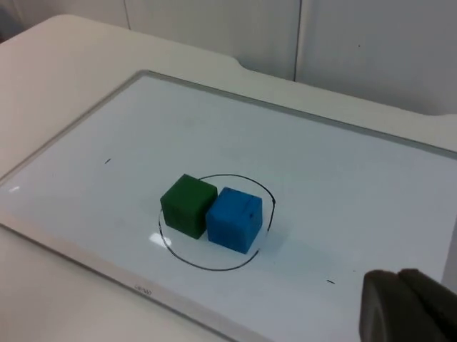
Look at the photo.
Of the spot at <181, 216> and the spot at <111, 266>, the spot at <181, 216> is higher.
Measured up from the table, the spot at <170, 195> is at 2 inches.
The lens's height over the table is 16 inches.
